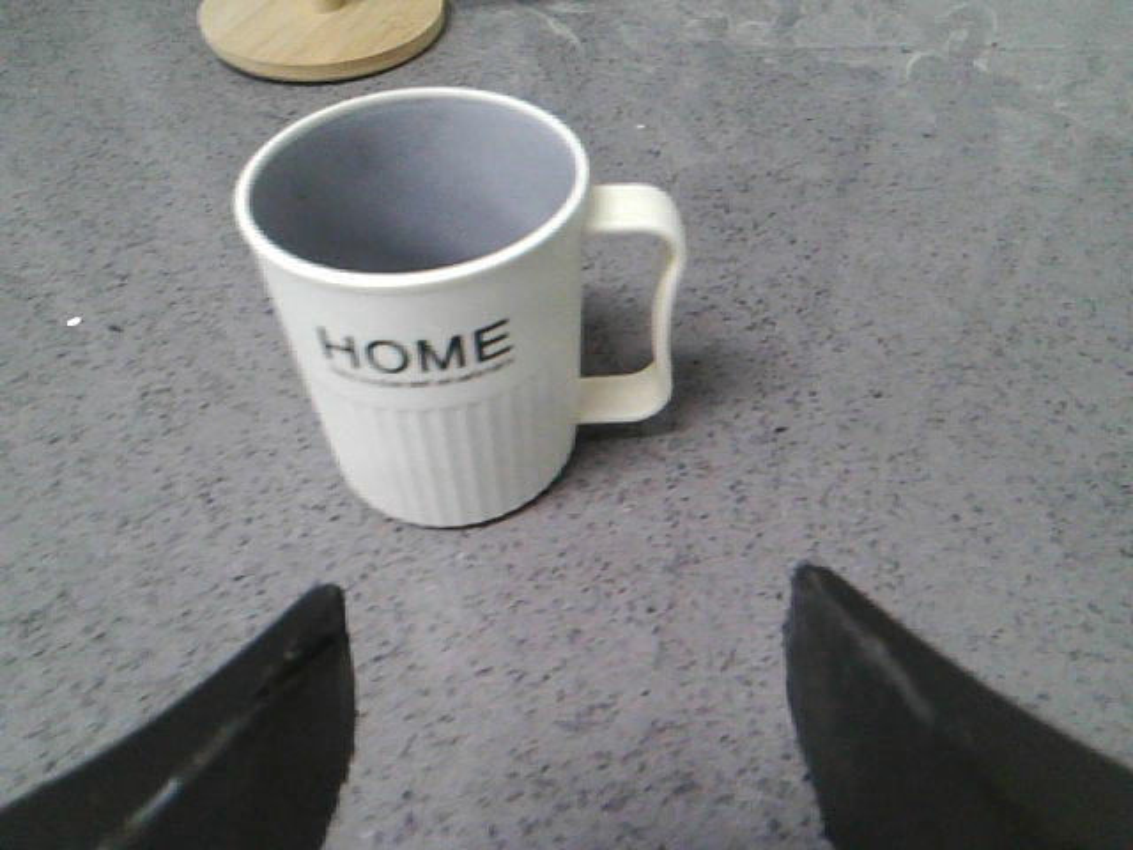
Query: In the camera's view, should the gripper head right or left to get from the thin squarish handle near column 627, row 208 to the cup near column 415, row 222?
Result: left
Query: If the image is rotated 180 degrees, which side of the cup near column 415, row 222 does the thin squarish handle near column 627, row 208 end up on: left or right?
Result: left
